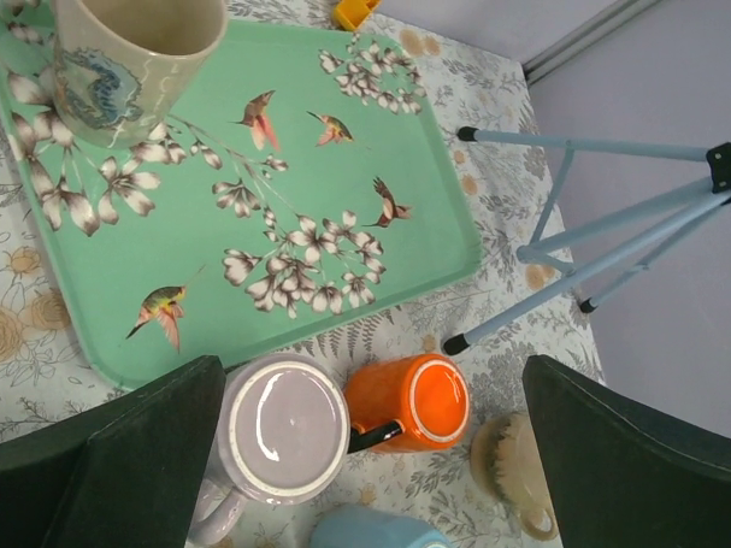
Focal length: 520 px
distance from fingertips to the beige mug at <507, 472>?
Approximately 416 mm
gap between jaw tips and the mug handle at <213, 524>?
Approximately 242 mm
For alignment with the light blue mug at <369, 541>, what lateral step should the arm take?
9 mm to the left
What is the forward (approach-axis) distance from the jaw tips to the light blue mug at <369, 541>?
Approximately 25 mm
